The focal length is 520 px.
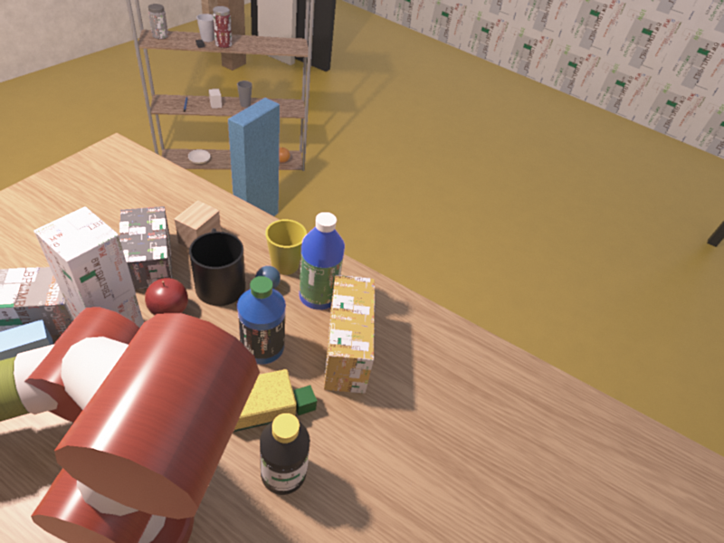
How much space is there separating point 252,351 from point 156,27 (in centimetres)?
184.8

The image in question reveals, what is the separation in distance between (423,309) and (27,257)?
679 mm

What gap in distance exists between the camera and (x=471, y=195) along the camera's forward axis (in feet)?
8.809

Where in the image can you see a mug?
(218, 279)

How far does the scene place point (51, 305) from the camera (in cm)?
74.1

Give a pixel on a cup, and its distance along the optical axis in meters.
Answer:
(285, 236), 0.931 meters

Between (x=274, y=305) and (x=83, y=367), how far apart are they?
28.1 centimetres

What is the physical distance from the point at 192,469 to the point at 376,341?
0.541 meters

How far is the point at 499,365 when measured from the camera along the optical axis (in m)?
0.855

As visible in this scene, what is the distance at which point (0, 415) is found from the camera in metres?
0.597

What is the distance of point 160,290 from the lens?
2.617 ft

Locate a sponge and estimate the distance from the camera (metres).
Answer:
(268,401), 0.716 metres

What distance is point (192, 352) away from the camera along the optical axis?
362 millimetres

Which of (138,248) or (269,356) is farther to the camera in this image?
(138,248)

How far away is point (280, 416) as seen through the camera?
60.4cm

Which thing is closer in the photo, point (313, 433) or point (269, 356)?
point (313, 433)

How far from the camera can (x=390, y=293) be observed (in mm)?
931

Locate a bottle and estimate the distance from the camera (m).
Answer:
(320, 262), 0.802 m

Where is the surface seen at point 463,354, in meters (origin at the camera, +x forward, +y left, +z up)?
(0.861, -0.167, -0.136)

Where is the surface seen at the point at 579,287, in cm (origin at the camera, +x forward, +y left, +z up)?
(232.2, -96.5, -7.0)
